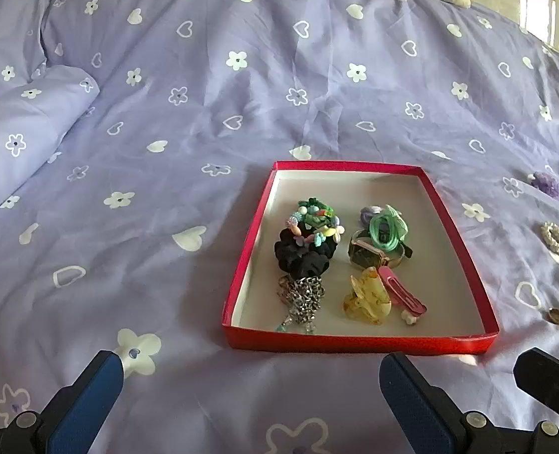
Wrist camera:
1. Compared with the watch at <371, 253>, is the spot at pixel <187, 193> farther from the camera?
Yes
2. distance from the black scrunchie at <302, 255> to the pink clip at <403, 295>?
About 9.4 cm
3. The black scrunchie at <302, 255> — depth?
About 26.3 cm
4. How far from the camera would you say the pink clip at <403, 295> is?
About 24.0 cm
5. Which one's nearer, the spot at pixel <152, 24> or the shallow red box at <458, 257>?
The shallow red box at <458, 257>
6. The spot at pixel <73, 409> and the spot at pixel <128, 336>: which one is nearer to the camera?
The spot at pixel <73, 409>
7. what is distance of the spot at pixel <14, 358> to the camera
About 17.5 cm
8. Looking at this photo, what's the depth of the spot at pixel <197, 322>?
About 22.4 cm
